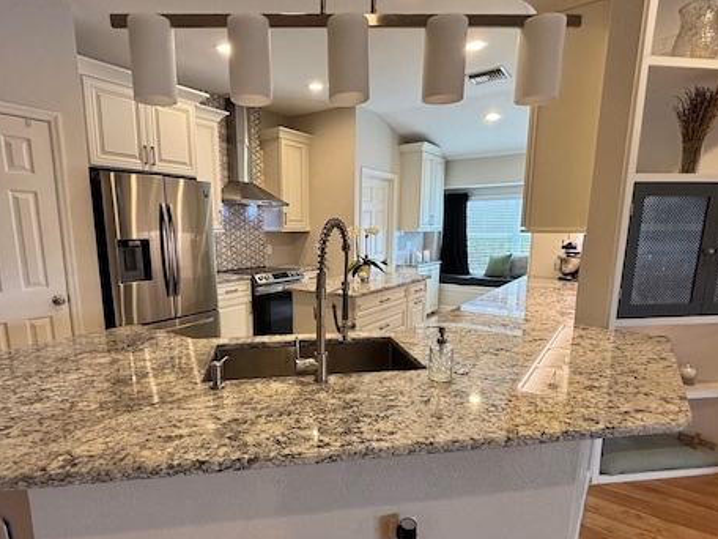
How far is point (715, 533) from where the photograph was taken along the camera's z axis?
1.84m

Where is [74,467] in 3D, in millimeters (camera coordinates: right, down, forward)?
(-555, 386, 757)

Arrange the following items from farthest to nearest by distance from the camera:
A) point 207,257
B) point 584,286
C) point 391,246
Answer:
point 391,246 > point 207,257 > point 584,286

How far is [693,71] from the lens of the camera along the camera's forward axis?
2116 mm

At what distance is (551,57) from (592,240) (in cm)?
120

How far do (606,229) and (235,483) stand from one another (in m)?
1.89

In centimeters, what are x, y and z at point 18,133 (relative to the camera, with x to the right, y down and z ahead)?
(-184, -72, 220)

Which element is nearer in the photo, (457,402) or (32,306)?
(457,402)

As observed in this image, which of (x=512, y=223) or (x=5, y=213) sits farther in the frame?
(x=512, y=223)

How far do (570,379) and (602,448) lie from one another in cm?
133

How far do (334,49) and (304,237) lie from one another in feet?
13.1

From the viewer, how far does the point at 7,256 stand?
2.16 metres

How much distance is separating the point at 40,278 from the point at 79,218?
16.5 inches

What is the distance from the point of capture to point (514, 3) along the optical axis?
2.64 meters

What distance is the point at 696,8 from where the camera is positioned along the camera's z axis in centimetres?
214

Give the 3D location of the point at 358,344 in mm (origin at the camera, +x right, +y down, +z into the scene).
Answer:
(-10, 297, 1636)

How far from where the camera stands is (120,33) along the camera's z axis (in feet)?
9.06

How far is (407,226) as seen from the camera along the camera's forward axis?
19.3 feet

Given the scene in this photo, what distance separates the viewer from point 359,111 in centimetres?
463

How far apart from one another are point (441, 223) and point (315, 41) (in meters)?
4.17

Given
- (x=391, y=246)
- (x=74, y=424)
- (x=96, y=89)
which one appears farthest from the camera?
(x=391, y=246)

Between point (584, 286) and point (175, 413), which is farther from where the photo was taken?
point (584, 286)

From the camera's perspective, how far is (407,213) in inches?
232
